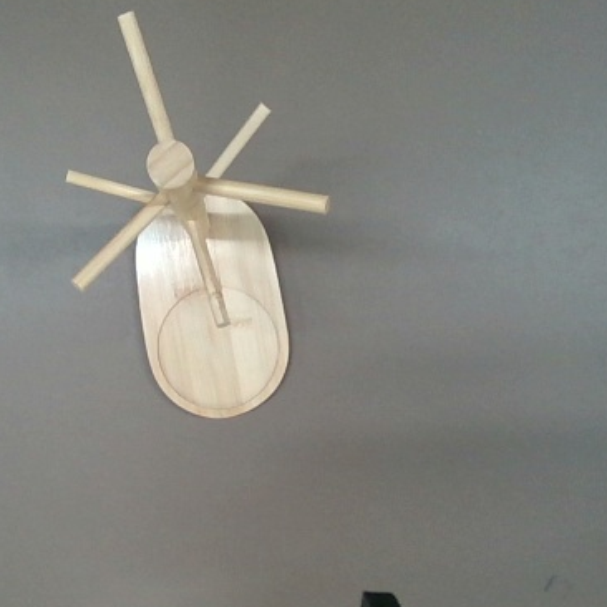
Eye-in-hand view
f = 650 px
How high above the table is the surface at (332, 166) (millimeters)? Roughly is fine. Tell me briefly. It's 0mm up.
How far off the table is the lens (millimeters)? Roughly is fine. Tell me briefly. It's 635mm up.
